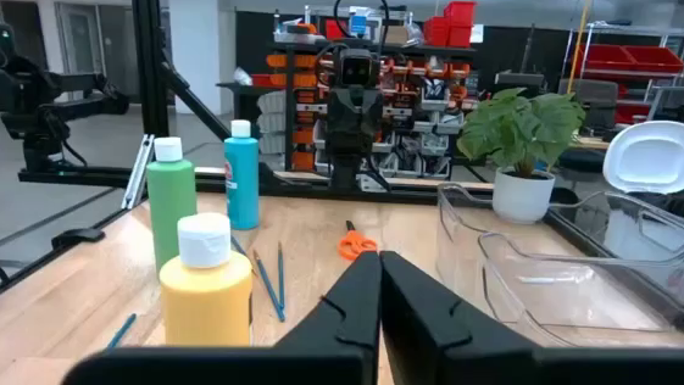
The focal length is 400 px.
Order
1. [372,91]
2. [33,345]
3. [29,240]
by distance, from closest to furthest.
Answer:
[33,345]
[372,91]
[29,240]

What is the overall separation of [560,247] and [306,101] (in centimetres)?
229.4

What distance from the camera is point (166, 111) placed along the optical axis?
0.730m

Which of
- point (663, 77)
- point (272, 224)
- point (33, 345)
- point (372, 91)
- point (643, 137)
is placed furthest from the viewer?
point (663, 77)

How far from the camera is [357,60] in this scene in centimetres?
58.4

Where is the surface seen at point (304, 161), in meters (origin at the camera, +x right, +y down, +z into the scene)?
(-0.277, -0.226, 2.878)

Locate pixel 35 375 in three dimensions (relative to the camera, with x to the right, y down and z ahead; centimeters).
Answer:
(-24.6, 14.8, 30.8)

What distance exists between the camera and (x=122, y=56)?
4.809 metres

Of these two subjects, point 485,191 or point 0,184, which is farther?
point 0,184

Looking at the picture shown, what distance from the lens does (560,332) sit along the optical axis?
0.401 m

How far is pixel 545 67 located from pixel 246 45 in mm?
3369

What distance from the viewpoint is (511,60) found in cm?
440.4

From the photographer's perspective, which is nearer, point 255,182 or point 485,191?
point 255,182

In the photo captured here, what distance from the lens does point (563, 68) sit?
4.246 meters

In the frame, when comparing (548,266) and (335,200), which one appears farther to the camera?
(335,200)

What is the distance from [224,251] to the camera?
217 mm

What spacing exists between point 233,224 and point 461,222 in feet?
1.172

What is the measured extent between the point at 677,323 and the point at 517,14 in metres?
5.135

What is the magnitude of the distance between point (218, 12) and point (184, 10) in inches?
17.50

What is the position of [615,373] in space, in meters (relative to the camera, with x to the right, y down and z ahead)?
(0.024, 0.016, 0.034)

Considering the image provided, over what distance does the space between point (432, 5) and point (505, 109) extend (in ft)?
15.459

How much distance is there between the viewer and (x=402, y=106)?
2297 millimetres

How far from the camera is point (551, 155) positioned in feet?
1.923
